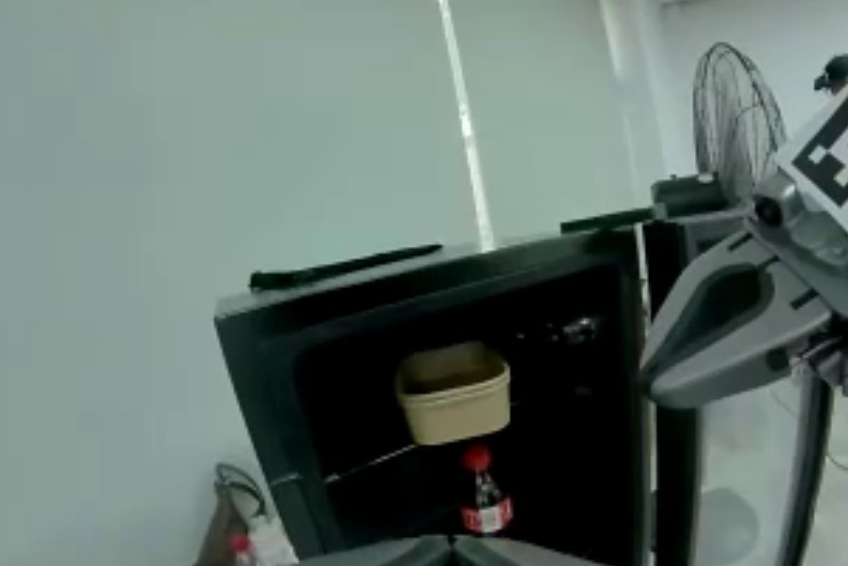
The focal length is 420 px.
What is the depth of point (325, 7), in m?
1.032
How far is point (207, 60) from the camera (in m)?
0.827
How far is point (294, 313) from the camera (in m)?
0.253
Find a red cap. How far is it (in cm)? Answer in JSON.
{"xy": [477, 457], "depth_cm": 47.1}
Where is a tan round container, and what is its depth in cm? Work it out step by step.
Position in the image: (457, 395)
Edge pixels: (401, 404), (508, 383)
Apparent size = sqrt((508 - 401)^2 + (404 - 383)^2) = 109 px
Physical size ≈ 10.4 cm
Depth = focal length * physical size / apparent size = 420 * 10.4 / 109 = 40.1 cm
